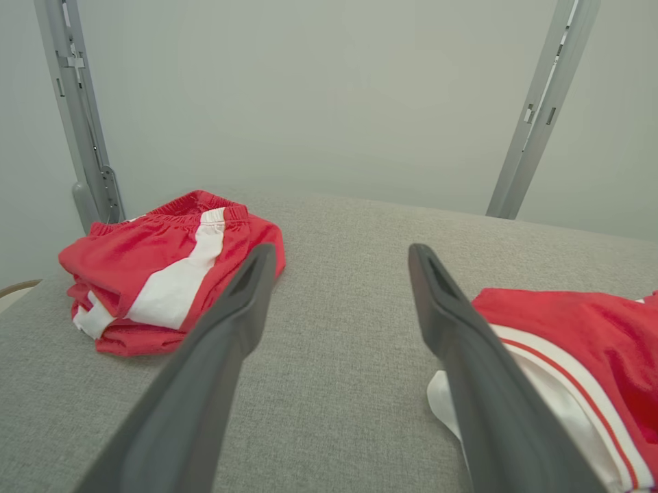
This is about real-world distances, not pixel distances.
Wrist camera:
The vector from point <554, 363> to point <198, 196> has a length of 35.1 centimetres.
The scene depth at point <149, 258> is 25.8 centimetres.
The distance between the lens and point <494, 124> is 69.1 centimetres.
Between point <554, 363> and point <198, 196>, the more distant from the lens is point <198, 196>.
The distance of point <243, 76> from point <149, 258> is about 57.5 centimetres.
The depth of point <243, 76> is 69.5 centimetres.
The distance between the lens and point <118, 100> is 74.9 centimetres.
